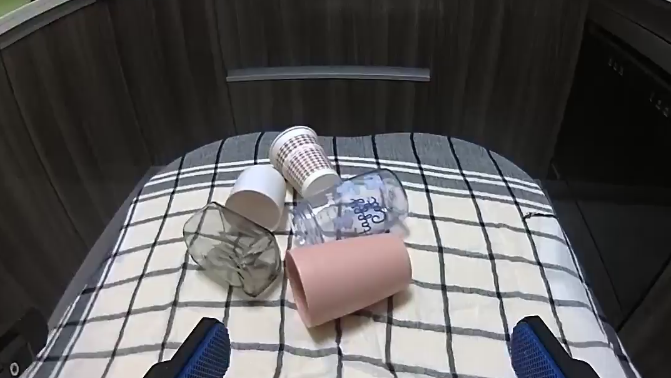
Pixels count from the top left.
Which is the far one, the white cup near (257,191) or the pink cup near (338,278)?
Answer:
The white cup.
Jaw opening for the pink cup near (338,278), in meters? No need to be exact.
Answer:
0.06 m.
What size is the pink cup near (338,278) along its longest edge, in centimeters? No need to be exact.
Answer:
12 cm.
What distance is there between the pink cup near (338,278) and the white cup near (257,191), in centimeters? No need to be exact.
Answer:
15 cm.
